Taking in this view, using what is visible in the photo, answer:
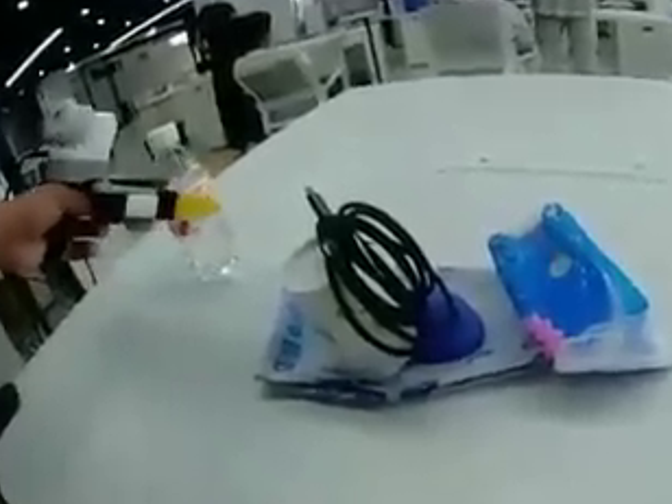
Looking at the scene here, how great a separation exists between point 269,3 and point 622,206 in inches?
212.93

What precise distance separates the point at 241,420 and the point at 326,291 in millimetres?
125

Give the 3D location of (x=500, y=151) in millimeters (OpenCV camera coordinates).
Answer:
(212, -142, 586)

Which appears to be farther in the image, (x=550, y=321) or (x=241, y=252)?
(x=241, y=252)

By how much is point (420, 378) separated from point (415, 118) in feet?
2.06

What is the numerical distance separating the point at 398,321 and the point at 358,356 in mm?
39

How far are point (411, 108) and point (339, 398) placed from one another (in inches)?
28.48

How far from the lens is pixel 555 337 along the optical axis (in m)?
0.23

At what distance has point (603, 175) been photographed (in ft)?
1.54

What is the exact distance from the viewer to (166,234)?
2.277 ft

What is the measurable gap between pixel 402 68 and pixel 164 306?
12.499 ft

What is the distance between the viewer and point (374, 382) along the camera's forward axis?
29.4cm

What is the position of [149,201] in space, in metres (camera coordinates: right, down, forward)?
(-0.175, -0.053, 0.404)

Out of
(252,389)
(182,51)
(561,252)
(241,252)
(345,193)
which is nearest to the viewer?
(561,252)

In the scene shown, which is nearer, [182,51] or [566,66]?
[566,66]

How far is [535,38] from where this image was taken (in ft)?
7.40

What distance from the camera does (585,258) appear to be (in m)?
0.26

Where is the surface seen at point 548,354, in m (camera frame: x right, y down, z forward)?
(0.115, 0.054, 0.226)

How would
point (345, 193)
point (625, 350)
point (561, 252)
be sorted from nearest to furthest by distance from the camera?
point (625, 350) < point (561, 252) < point (345, 193)

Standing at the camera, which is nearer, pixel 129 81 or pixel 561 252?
pixel 561 252

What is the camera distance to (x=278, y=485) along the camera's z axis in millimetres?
256

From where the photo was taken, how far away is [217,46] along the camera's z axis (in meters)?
3.35

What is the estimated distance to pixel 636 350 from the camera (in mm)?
222
